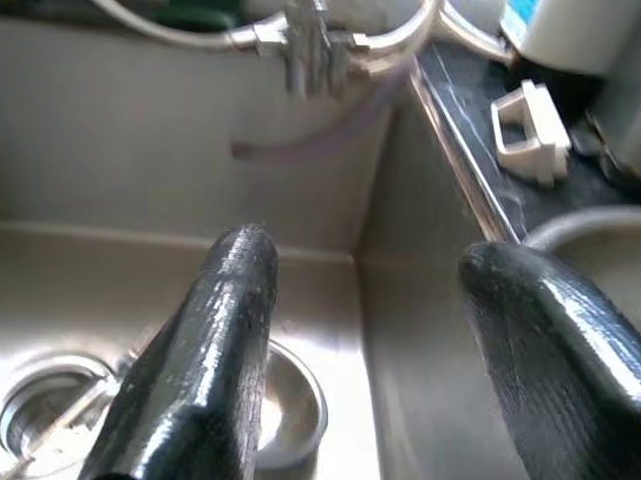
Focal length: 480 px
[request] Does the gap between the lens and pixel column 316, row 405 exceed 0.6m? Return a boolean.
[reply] false
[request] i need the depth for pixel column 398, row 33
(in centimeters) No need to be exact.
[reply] around 31cm
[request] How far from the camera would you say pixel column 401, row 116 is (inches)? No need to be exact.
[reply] around 16in
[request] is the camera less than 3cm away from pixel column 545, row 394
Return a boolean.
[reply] false
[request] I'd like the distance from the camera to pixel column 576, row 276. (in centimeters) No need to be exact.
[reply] around 8cm
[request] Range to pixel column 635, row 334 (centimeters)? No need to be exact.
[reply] around 7cm
